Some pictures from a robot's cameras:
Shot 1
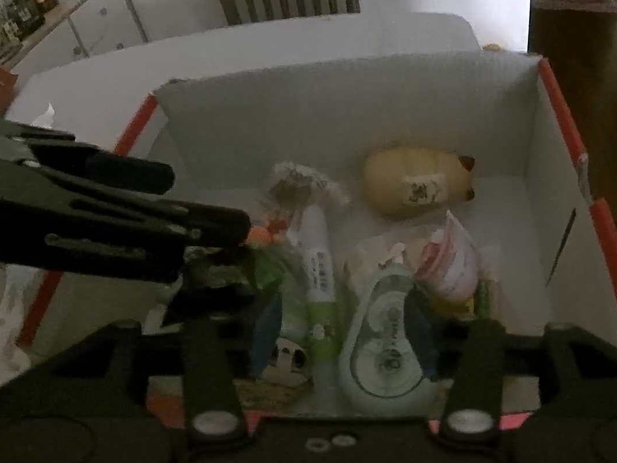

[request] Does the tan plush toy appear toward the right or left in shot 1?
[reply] Right
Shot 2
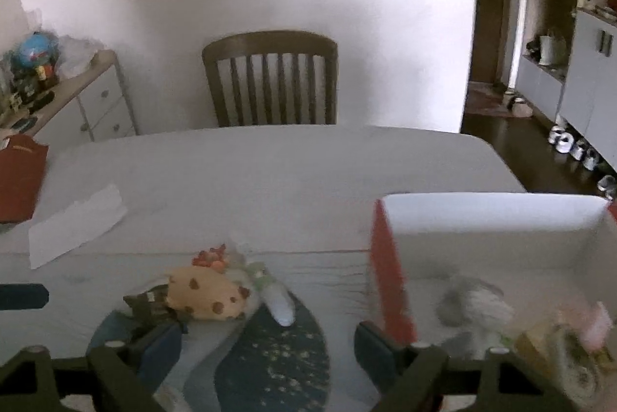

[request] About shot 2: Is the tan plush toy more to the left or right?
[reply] Left
